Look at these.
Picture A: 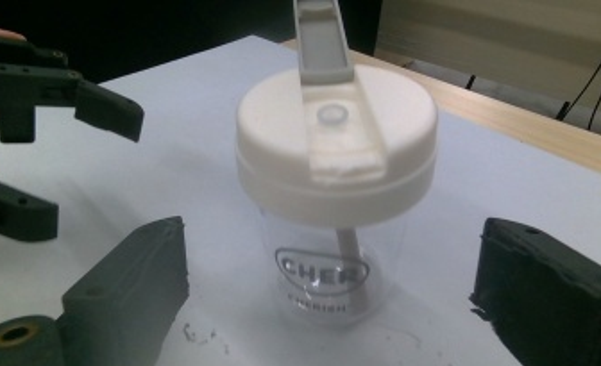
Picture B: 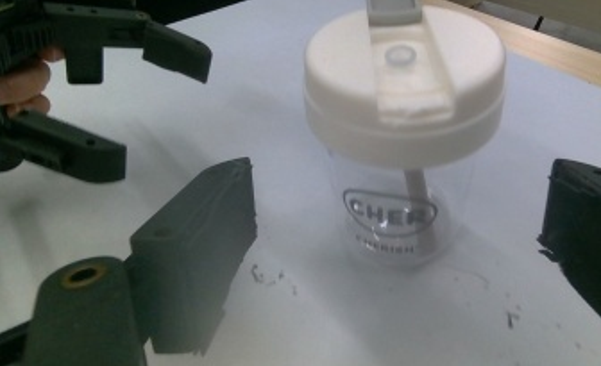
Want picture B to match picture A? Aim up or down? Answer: Up.
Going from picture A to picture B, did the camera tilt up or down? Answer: Down.
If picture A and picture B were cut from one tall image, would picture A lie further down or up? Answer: Up.
